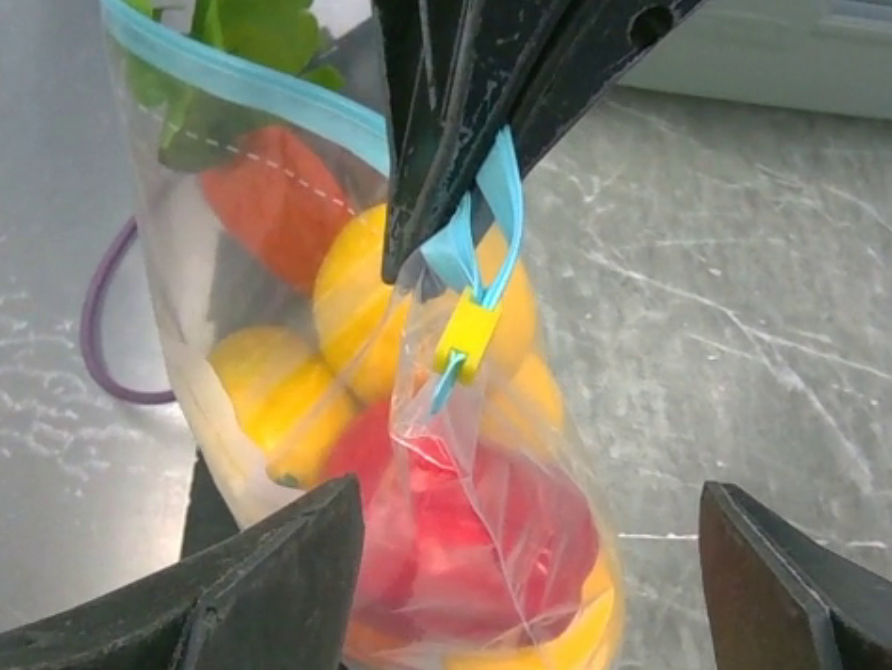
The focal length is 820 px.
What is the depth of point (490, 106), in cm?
16.2
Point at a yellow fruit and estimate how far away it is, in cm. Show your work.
Position in the image: (292, 401)
Opposite edges: (243, 329), (324, 458)
Span in pixels = √((324 − 243)² + (458 − 329)²) = 152 px
Physical span ≈ 5.0 cm
Depth = focal length × physical span ÷ span in pixels = 820 × 5.0 ÷ 152 = 27.0 cm
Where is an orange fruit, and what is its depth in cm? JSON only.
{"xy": [275, 196], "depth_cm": 23.9}
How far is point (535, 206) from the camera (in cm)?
58.3
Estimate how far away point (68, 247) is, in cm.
51.2
